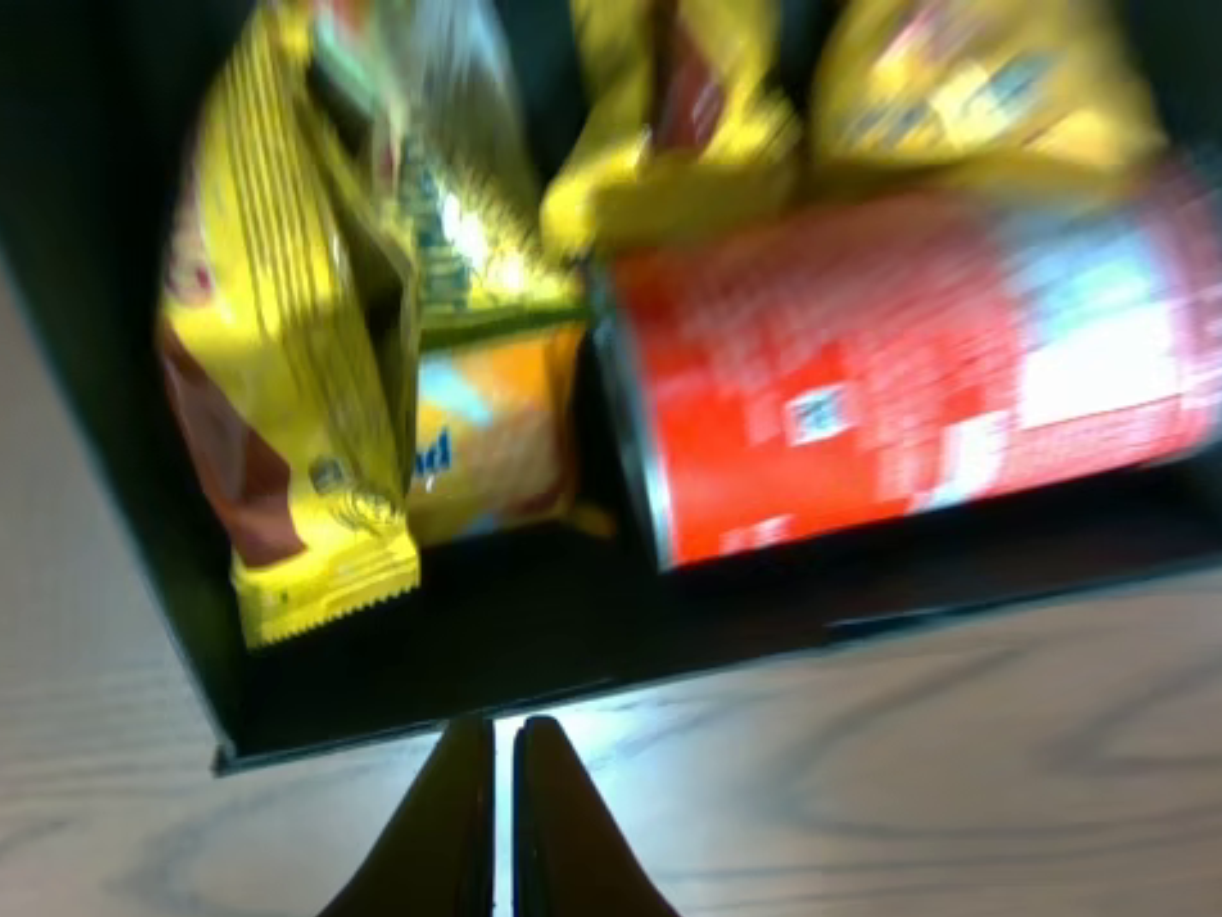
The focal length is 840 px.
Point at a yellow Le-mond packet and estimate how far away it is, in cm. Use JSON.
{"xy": [296, 427], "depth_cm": 15.4}
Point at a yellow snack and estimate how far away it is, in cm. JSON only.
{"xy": [987, 88], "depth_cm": 14.3}
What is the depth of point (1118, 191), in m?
0.141
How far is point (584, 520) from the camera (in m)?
0.201
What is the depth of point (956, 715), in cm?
25.7
